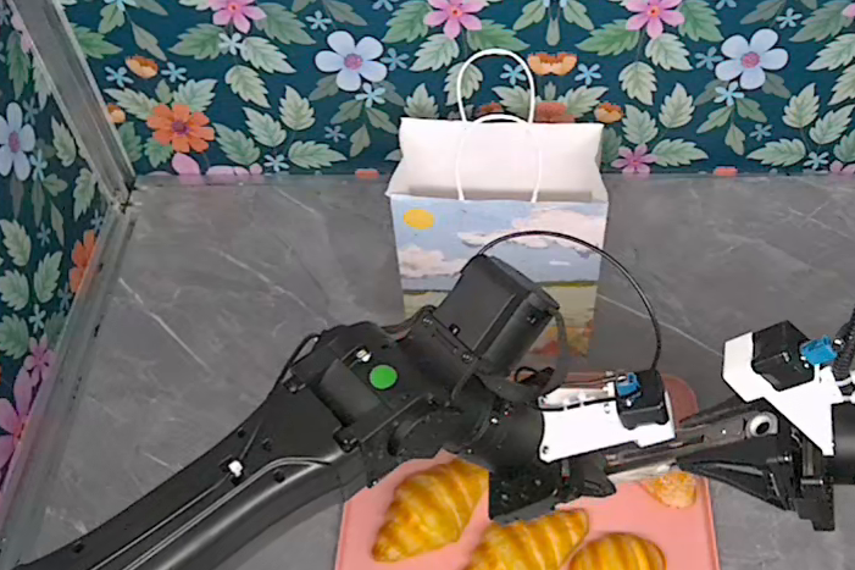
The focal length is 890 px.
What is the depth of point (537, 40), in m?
1.103
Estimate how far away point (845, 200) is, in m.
1.209
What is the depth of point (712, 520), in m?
0.915
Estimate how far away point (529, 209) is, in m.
0.852
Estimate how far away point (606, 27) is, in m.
1.085
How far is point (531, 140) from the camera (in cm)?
92.0
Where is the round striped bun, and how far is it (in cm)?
(618, 569), 84.5 cm
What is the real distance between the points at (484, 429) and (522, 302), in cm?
9.2
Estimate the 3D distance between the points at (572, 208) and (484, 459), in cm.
32.0
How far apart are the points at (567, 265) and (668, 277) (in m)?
0.252
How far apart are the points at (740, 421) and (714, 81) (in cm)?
64.4
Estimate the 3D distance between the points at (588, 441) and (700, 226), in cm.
63.6
